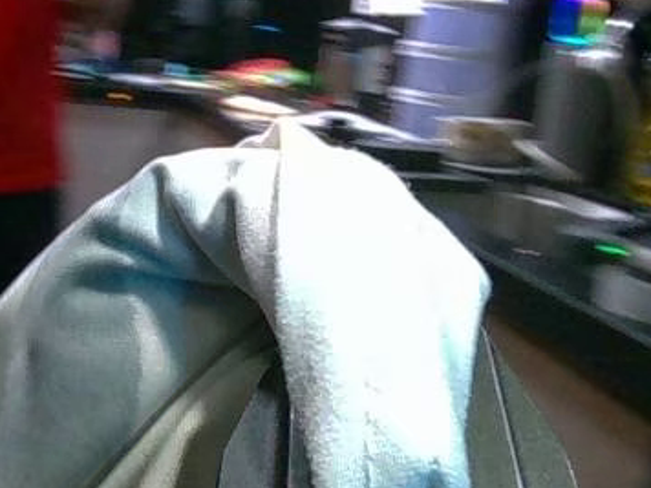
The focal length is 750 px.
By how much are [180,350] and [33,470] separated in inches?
1.01

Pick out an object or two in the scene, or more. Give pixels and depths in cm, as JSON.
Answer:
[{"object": "white cloth", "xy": [311, 300], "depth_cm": 7.8}]

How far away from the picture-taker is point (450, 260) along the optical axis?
9.0cm

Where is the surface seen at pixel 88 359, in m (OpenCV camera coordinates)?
(-0.034, 0.017, 0.106)

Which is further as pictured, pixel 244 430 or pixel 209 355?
pixel 209 355

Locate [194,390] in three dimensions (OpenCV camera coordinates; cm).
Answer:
(-1.8, 2.0, 10.3)

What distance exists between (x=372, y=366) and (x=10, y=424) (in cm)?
6.2

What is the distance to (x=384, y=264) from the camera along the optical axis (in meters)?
0.08

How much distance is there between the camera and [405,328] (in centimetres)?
7.8

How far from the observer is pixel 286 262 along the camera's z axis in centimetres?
8.1

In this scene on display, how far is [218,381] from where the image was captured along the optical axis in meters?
0.10

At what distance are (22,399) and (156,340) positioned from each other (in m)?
0.02

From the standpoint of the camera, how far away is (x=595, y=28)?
106.5 centimetres

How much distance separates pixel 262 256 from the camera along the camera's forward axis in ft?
0.28

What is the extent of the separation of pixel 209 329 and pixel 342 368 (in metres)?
0.04

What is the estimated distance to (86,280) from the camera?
0.11 meters

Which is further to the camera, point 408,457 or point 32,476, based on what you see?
point 32,476
